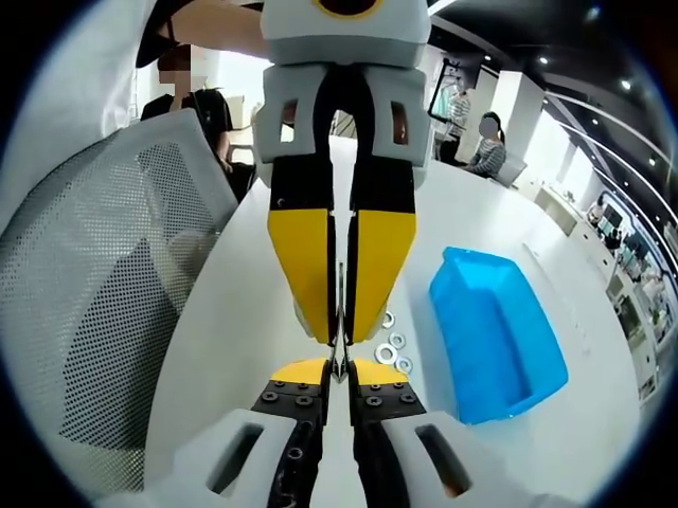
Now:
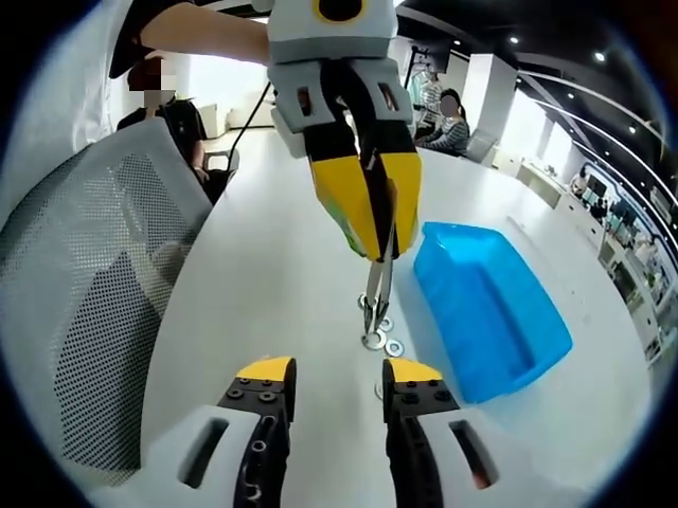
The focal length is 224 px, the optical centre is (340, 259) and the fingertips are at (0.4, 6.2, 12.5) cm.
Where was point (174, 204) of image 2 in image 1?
[199, 197]
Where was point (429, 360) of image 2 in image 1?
[433, 380]
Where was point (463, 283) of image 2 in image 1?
[474, 309]
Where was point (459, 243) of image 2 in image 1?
[474, 270]
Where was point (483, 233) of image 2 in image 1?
[498, 261]
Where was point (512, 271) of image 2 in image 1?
[520, 301]
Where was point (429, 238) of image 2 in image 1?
[448, 262]
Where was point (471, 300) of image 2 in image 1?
[480, 327]
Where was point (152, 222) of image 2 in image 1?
[176, 213]
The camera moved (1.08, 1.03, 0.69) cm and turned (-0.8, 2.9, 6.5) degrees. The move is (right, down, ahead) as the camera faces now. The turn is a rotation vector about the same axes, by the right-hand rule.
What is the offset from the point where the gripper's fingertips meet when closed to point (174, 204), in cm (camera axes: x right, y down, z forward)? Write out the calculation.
Match in image 1: (199, 197)
Lens distortion: too large to triangulate
Depth ~ 21.3 cm
Right of the camera ~ -20.4 cm
Down from the camera ~ -6.7 cm
Offset = (right, down, depth) - fingertips = (-20.4, -6.7, 21.3) - (0.4, 6.2, 12.5) = (-20.8, -12.9, 8.8) cm
Would closing now pinch that exact spot? no
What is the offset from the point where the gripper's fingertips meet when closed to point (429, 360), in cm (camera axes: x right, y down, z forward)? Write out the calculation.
Match in image 1: (433, 380)
Lens distortion: too large to triangulate
Depth ~ 15.6 cm
Right of the camera ~ 7.1 cm
Down from the camera ~ 8.1 cm
Offset = (right, down, depth) - fingertips = (7.1, 8.1, 15.6) - (0.4, 6.2, 12.5) = (6.7, 1.9, 3.1) cm
Would closing now pinch that exact spot? no
